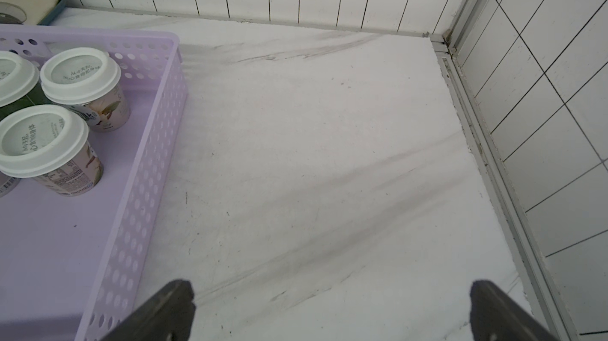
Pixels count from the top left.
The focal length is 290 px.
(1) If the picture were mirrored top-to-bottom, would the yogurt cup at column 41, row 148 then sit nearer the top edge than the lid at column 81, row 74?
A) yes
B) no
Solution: A
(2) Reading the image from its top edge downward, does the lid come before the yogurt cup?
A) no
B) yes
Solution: B
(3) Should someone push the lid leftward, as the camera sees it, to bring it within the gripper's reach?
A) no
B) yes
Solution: A
